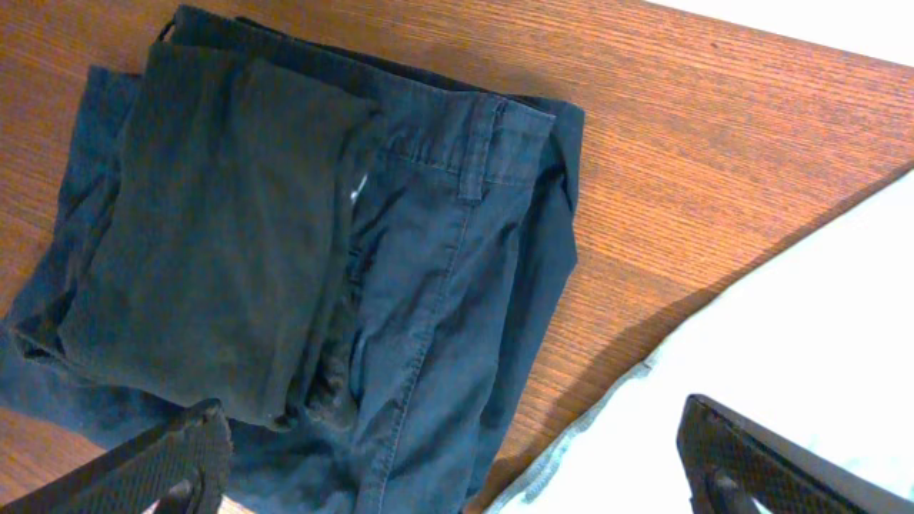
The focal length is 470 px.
Determine the left-right offset of the cloth at x=794, y=350 from the fingertips. Give it in cm.
Right: 17.4 cm
For this image, determine the depth of the cloth at x=794, y=350. Give it in cm.
23.7 cm
